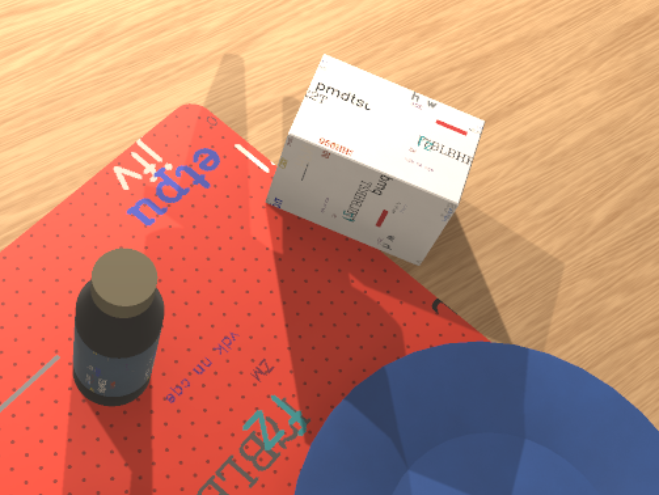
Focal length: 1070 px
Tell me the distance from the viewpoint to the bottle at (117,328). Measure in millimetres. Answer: 502 millimetres
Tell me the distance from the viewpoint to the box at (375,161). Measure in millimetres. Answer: 602 millimetres
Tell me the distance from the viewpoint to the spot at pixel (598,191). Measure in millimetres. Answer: 727 millimetres
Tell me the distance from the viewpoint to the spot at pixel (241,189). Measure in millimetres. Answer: 664 millimetres
